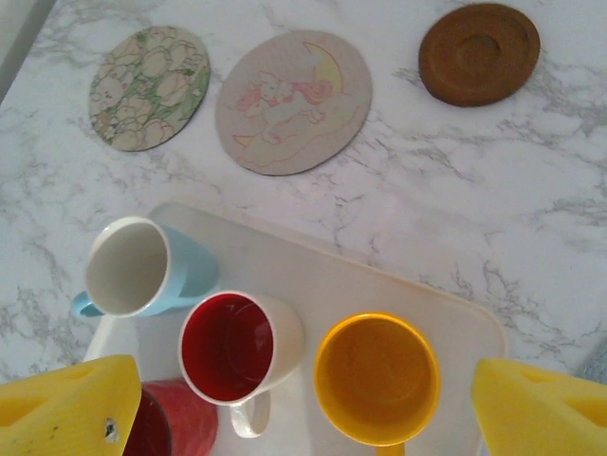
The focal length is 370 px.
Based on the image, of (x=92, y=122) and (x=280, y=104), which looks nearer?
(x=280, y=104)

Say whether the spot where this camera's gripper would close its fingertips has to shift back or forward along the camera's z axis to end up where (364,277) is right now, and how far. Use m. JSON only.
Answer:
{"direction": "forward", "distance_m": 0.254}

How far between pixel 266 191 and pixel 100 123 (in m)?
0.263

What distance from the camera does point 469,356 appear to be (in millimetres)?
308

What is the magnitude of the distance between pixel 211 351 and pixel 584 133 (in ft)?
1.258

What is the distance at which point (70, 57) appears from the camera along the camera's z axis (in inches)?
21.04

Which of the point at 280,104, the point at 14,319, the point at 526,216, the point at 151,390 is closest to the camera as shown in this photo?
the point at 151,390

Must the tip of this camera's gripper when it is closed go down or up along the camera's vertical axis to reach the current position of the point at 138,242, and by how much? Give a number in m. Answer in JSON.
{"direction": "up", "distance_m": 0.026}

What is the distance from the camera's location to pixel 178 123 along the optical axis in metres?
0.450

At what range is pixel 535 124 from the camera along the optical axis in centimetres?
34.0

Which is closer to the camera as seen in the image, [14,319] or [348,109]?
[348,109]

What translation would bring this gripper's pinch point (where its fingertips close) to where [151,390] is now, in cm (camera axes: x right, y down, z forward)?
(-12.2, 9.2, 20.3)

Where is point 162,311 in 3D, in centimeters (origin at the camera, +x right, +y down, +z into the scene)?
(-11.9, 6.7, 31.4)

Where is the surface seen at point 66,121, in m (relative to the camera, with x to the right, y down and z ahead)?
(-0.324, -0.151, 0.507)

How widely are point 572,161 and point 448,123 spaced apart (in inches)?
4.38

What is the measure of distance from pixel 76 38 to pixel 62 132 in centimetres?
15.2

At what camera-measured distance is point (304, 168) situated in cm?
39.0

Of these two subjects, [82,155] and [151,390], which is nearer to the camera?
[151,390]

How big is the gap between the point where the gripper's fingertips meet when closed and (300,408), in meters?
0.273

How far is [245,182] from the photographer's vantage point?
0.409m

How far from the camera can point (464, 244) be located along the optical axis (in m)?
0.333

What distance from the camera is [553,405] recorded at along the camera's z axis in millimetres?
67

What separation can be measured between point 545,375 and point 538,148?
31.9 centimetres

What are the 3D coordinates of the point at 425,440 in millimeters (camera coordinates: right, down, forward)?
(100, 172, 304)

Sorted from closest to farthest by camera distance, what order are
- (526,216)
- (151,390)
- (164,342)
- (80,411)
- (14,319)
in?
(80,411) < (151,390) < (526,216) < (164,342) < (14,319)

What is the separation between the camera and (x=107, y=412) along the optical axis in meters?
0.081
